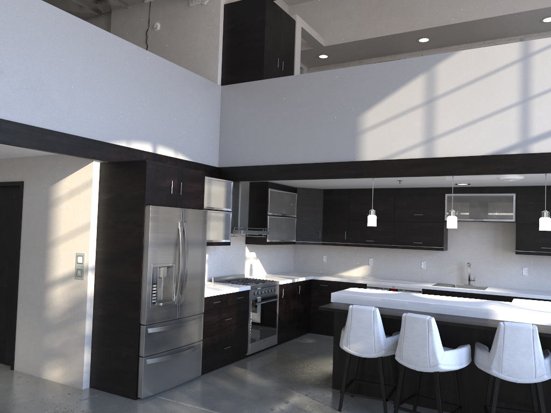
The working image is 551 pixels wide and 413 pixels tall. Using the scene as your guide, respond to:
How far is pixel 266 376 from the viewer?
5142 mm

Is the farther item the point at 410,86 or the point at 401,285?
the point at 401,285

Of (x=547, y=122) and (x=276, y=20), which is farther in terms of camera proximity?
(x=276, y=20)

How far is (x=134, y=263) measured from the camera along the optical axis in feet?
14.4

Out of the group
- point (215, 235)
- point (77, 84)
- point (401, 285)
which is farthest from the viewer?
point (401, 285)

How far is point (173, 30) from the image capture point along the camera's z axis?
22.5ft

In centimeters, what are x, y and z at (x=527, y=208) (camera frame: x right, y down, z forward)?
(333, -7, 632)

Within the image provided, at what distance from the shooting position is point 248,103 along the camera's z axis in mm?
6179

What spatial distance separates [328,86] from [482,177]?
2121 mm

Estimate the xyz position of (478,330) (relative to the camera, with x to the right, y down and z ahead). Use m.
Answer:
(1.78, 1.02, 4.18)

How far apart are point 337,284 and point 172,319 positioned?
3247mm

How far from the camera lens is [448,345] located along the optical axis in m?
4.30

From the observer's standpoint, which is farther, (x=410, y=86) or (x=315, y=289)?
(x=315, y=289)

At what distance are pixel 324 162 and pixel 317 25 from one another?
3395 mm

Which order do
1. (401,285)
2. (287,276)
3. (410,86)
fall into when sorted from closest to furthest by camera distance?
(410,86)
(401,285)
(287,276)

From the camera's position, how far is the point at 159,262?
4.44 meters

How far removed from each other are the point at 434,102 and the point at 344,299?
2.26 m

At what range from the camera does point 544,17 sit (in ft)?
21.4

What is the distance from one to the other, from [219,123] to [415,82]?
259 cm

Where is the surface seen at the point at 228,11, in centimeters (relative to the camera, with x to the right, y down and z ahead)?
(-64, -275, 647)

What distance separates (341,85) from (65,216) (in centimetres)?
334

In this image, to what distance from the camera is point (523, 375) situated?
3.53 metres

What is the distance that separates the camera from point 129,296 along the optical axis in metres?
4.41
